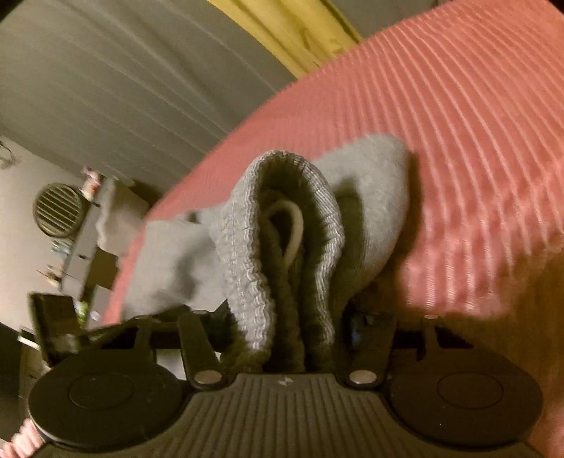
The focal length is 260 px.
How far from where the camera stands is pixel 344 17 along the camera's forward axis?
58.8cm

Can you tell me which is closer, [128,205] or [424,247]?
[424,247]

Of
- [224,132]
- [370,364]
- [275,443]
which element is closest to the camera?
[275,443]

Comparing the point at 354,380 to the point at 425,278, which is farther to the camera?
the point at 425,278

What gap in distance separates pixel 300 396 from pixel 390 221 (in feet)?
0.367

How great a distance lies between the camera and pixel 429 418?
4.2cm

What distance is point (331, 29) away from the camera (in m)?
0.617

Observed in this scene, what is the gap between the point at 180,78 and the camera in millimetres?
812

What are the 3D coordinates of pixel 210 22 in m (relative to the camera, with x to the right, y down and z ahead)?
(-0.254, -0.727, 0.620)

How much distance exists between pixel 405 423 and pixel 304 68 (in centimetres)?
95.2

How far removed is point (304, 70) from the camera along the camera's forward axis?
2.514 feet

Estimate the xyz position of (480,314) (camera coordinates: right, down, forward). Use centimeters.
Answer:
(11.2, 4.3, 11.8)

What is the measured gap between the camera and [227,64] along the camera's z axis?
2.524ft

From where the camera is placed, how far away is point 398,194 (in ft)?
0.465

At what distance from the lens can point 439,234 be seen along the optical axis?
6.33 inches

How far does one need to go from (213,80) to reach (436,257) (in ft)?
3.224

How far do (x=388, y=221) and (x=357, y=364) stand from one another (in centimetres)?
9.5

